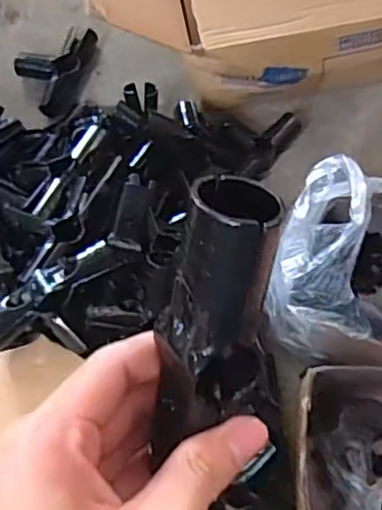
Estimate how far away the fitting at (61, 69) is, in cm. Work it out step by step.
Endpoints: (14, 72), (98, 38)
Real size ~ 12.0 cm
Size in pixels = sqrt((98 - 14)**2 + (72 - 38)**2) = 91 px
Focal length ~ 640 px
Distance from the camera = focal length * real size / size in pixels = 640 * 12.0 / 91 = 84.4 cm
